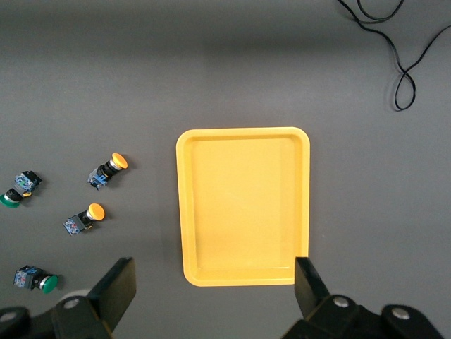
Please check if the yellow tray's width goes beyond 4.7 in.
Yes
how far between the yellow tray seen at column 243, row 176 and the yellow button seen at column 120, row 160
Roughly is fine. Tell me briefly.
I get 10 in.
